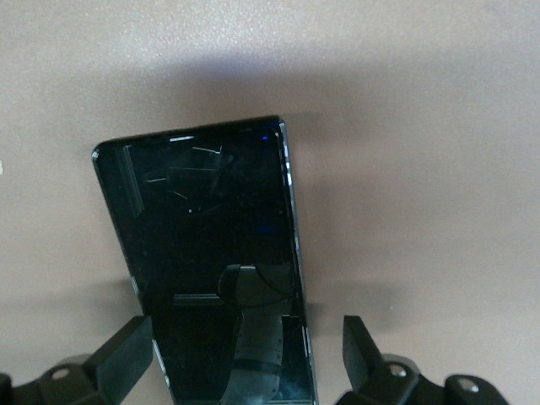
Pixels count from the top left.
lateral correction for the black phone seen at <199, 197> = left
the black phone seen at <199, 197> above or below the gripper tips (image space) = above
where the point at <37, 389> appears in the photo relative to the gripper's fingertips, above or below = below
